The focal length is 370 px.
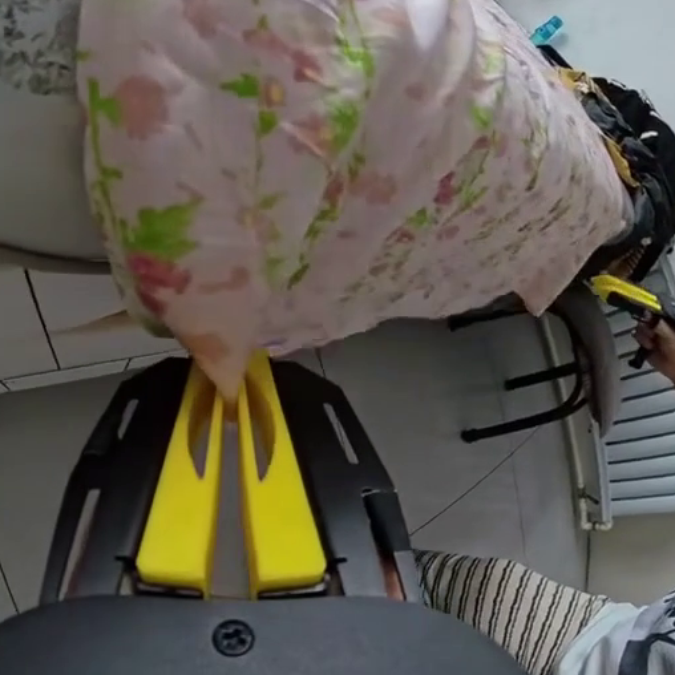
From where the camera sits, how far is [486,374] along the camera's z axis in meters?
1.492

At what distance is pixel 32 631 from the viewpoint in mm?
32

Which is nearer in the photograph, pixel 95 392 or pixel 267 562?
pixel 267 562

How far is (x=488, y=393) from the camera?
1.460m

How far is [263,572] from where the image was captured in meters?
0.059

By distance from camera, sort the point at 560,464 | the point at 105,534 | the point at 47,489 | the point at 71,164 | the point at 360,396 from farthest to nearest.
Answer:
the point at 560,464 → the point at 360,396 → the point at 47,489 → the point at 71,164 → the point at 105,534

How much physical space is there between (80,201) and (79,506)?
0.096 meters

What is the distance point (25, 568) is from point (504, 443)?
160.2 cm

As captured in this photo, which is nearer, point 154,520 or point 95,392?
point 154,520

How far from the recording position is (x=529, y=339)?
183.5 centimetres

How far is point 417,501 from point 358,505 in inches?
45.26

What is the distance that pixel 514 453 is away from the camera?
4.868 feet

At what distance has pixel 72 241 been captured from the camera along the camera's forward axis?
0.114 meters

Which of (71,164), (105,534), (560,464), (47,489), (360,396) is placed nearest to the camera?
(105,534)

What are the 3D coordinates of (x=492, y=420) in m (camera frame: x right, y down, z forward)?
(0.626, 0.317, 1.432)

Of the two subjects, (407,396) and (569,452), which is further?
(569,452)

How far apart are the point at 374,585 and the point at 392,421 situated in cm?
107.6

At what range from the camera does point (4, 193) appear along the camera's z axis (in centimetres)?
7.5

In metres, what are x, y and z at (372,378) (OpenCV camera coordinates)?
(0.105, 0.116, 1.101)

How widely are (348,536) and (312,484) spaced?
1.4 centimetres

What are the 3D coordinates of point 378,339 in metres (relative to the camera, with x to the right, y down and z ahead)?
(0.125, 0.005, 1.155)

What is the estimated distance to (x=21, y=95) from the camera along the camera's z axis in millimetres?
54
